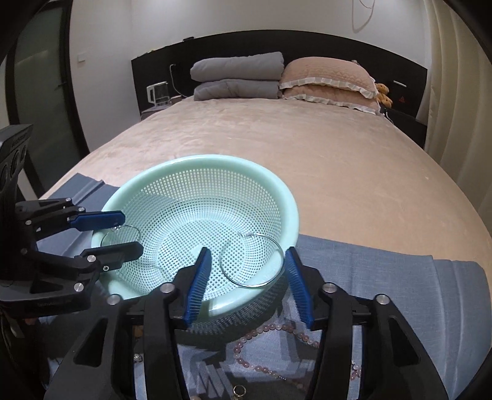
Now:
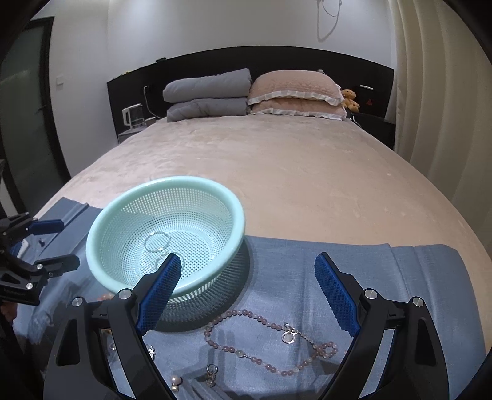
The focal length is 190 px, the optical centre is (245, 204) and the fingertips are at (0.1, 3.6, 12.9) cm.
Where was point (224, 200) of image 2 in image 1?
[269, 187]
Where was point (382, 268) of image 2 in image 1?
[425, 282]
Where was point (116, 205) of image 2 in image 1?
[135, 183]
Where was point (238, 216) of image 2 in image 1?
[291, 209]
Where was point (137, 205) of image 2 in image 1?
[161, 185]
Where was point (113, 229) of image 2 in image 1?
[130, 212]
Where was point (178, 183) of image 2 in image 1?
[211, 163]
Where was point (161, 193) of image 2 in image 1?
[189, 173]
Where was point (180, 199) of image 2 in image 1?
[212, 182]
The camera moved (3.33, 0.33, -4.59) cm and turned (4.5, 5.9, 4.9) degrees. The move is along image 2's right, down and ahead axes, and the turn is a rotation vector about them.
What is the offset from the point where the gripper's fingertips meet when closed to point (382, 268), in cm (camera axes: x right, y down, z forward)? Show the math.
Same point in image 1: (425, 282)
Lens distortion: too large to triangulate
Depth ≈ 21.0 cm
Right of the camera ≈ 19.7 cm
Down from the camera ≈ 9.2 cm
From the fingertips = (right, down, depth) - fingertips = (19.7, 9.2, 21.0) - (0.1, 3.6, 12.9) = (19.6, 5.6, 8.1) cm
Between the fingers? no
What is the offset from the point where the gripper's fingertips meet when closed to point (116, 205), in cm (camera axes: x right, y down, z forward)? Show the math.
Same point in image 1: (135, 183)
Lens distortion: too large to triangulate
Depth ≈ 23.8 cm
Right of the camera ≈ -19.5 cm
Down from the camera ≈ 0.0 cm
From the fingertips = (right, down, depth) - fingertips = (-19.5, 0.0, 23.8) - (0.1, 3.6, 12.9) = (-19.6, -3.6, 10.9) cm
Between the fingers? no
